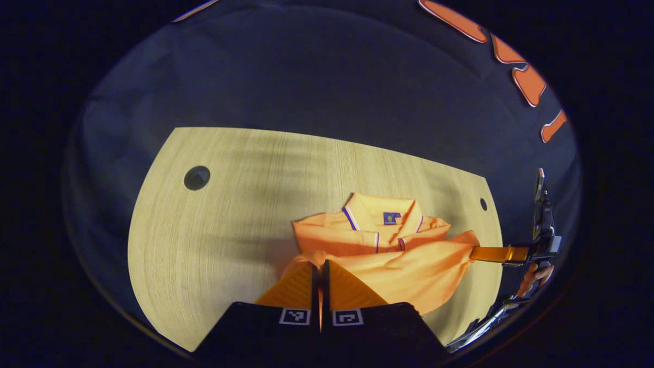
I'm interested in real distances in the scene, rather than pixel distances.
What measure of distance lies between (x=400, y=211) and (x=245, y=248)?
0.309 meters

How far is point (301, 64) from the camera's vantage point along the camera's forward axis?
222mm

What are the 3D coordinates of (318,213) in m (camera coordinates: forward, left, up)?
(0.306, 0.016, -0.061)

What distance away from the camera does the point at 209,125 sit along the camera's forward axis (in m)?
0.348

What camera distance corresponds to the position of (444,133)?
35.5 cm

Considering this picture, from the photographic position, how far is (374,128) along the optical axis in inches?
14.71

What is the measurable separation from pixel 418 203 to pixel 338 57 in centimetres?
38.6

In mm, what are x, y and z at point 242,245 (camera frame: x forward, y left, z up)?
(244, 139, -115)

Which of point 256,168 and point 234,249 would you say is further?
point 256,168

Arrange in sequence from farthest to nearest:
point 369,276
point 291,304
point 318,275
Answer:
point 369,276, point 318,275, point 291,304

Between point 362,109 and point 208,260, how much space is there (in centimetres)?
43.2

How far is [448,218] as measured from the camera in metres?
0.374

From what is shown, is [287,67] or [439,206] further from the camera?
[439,206]

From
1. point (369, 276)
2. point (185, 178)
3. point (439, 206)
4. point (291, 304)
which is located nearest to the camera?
point (291, 304)

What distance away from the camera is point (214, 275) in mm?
200

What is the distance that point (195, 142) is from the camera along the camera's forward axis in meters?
0.327

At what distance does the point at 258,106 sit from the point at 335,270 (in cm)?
35.9

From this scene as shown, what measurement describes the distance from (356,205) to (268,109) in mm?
287

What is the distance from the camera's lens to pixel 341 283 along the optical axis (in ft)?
0.327

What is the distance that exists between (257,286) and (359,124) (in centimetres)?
41.1

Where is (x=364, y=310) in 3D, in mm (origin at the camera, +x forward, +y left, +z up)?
(62, -19, -70)

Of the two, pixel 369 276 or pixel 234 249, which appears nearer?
pixel 369 276

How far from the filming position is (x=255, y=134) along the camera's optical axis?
0.374m
